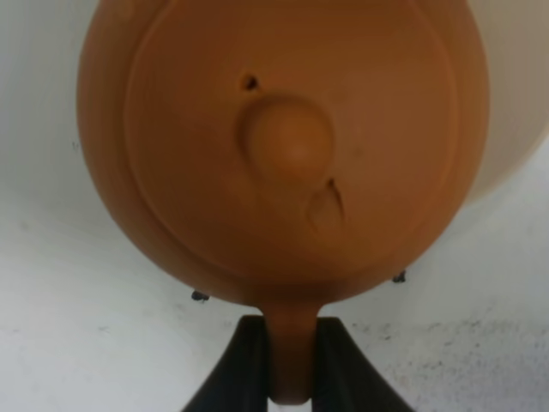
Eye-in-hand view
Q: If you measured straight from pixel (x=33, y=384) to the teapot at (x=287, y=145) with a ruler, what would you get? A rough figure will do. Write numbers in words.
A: eight inches
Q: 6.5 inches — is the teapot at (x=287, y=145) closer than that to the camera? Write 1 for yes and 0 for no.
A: 1
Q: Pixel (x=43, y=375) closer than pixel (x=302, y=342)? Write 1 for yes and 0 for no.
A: 0
